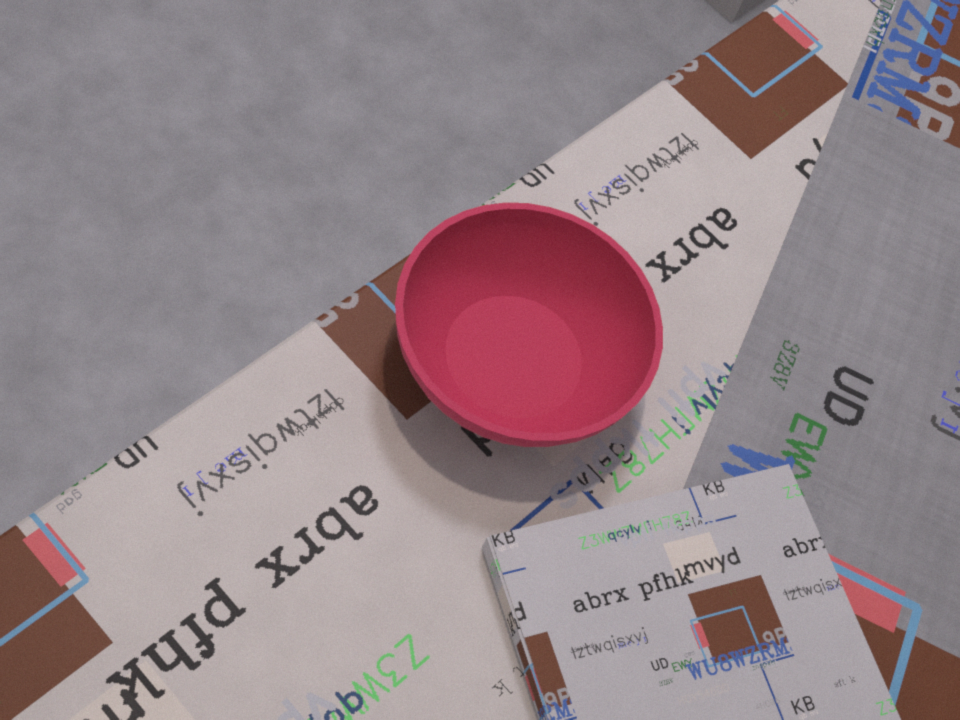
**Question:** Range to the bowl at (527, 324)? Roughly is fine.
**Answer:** 57 centimetres

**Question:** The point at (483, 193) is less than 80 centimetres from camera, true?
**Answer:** No

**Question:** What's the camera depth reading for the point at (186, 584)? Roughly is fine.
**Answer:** 49 centimetres

